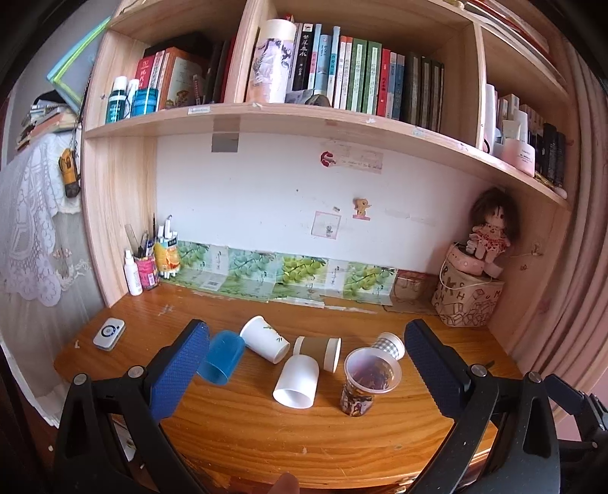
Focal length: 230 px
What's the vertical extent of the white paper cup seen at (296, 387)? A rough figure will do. 6 centimetres
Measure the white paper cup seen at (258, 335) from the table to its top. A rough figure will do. 7 centimetres
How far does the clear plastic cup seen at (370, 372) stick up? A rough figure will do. 11 centimetres
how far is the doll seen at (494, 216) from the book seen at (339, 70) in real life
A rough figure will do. 55 centimetres
